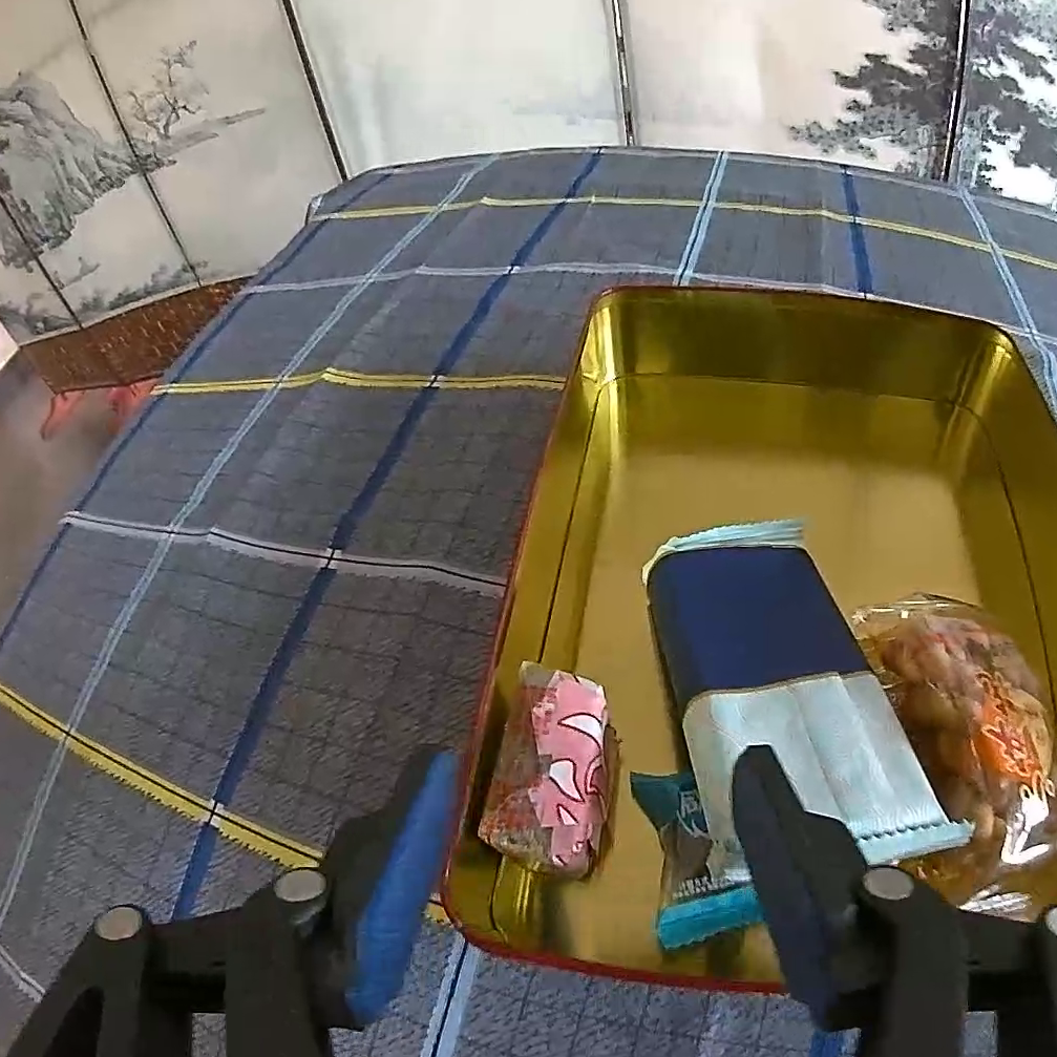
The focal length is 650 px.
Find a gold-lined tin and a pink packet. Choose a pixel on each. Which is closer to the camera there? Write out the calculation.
Gold-lined tin: pixel (806, 385), depth ≈ 26.2 cm
Pink packet: pixel (559, 774), depth ≈ 15.3 cm
Compare the depths: 15.3 < 26.2
Answer: pink packet
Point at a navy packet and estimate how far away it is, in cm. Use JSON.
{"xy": [764, 648], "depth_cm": 16.7}
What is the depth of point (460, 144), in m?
0.85
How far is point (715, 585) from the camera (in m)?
0.19
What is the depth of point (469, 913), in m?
0.13
